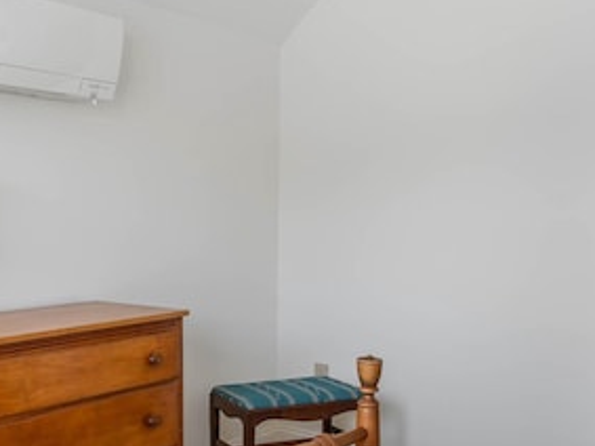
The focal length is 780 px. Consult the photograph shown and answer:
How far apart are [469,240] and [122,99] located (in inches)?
65.0

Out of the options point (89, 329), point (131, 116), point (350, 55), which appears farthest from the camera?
point (350, 55)

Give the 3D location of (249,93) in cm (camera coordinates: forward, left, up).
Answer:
(393, 25, 65)

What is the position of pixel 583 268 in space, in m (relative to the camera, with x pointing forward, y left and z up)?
(3.31, -1.15, -0.19)

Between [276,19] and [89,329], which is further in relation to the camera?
[276,19]

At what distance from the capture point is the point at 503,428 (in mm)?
3488

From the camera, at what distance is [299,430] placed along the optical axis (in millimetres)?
4017

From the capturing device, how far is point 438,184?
12.0ft

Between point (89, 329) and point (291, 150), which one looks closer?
point (89, 329)

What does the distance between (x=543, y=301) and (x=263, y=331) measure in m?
1.38

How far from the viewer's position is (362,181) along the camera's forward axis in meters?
3.88

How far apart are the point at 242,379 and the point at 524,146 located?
5.64 feet

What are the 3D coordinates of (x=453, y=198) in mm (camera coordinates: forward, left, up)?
(3618, -694, 108)

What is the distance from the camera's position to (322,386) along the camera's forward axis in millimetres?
3481

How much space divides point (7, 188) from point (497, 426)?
7.57 feet

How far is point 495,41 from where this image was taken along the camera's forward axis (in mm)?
3505

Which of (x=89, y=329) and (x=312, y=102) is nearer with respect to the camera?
(x=89, y=329)

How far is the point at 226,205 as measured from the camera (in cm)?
380

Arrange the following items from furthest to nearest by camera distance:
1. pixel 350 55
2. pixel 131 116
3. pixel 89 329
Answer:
pixel 350 55
pixel 131 116
pixel 89 329

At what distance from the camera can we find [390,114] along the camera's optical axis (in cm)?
379

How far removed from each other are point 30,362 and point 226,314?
161cm

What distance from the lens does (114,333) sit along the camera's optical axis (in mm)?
2510

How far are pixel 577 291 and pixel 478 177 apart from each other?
637 mm
